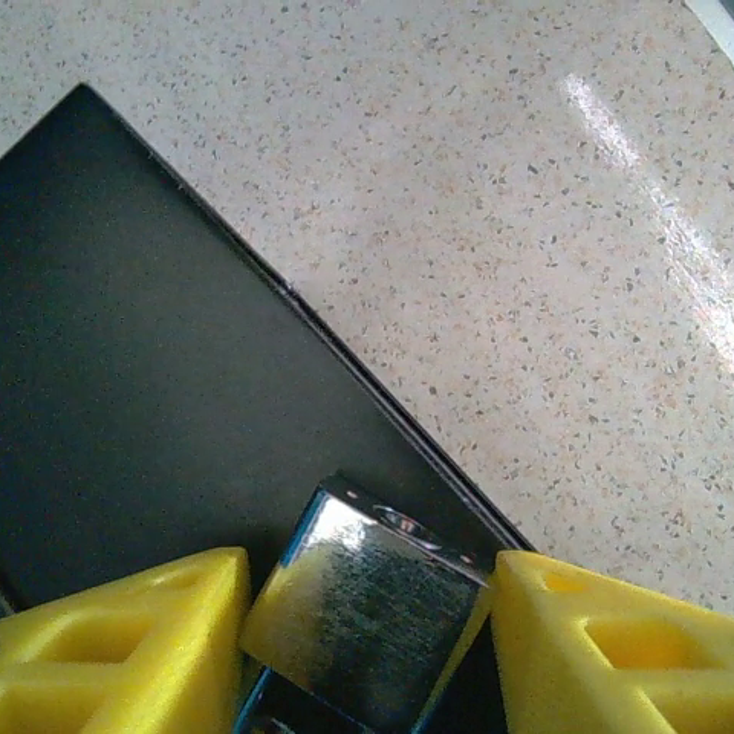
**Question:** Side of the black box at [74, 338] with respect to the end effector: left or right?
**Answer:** Looks like left.

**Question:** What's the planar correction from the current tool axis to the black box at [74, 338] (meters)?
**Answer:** Go 0.054 meters to the left and 0.028 meters up.

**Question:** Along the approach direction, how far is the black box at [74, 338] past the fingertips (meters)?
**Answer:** Still 0.030 meters.

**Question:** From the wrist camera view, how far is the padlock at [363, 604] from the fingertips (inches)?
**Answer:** Around 0.5 inches to the padlock at [363, 604].

